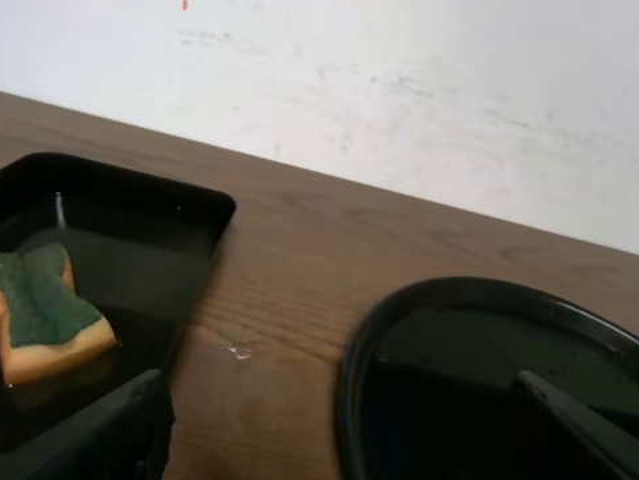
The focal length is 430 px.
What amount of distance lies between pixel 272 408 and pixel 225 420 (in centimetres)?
3.0

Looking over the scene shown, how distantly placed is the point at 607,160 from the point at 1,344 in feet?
2.27

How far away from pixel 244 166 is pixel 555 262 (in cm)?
42.4

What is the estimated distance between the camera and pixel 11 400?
0.24 meters

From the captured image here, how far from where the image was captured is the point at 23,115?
535 mm

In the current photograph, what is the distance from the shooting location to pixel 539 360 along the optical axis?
371 mm

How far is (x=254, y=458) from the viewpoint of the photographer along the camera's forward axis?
0.25 m

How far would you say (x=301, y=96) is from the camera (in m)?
0.54

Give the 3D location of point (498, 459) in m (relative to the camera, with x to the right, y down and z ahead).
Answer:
(0.119, 0.145, 0.278)

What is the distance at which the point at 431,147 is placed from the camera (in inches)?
22.59

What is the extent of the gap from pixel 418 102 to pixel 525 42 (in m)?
0.14

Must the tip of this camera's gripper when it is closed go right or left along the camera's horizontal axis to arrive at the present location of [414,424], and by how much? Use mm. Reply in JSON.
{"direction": "right", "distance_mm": 61}

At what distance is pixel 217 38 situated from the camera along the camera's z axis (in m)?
0.51

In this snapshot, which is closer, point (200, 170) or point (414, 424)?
point (414, 424)

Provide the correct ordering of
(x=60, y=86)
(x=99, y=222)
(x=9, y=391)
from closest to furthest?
(x=9, y=391) < (x=99, y=222) < (x=60, y=86)

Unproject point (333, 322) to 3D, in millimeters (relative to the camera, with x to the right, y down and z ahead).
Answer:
(12, 68, 358)

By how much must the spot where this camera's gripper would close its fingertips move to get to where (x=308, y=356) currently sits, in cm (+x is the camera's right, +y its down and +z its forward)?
(-1.1, 5.2, 22.4)

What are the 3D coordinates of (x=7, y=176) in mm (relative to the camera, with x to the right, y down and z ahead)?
(-247, -50, 352)

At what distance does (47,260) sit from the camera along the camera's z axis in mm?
297

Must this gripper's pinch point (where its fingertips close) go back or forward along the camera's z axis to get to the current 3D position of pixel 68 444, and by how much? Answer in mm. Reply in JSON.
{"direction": "back", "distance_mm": 31}

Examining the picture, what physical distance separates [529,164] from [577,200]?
0.341 feet

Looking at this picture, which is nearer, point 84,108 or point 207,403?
point 207,403

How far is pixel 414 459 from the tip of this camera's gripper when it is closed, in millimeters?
206

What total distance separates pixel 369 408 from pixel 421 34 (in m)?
0.42

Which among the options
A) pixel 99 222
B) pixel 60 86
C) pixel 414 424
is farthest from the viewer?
pixel 60 86

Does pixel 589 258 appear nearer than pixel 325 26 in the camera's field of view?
No

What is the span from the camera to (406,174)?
1.954 ft
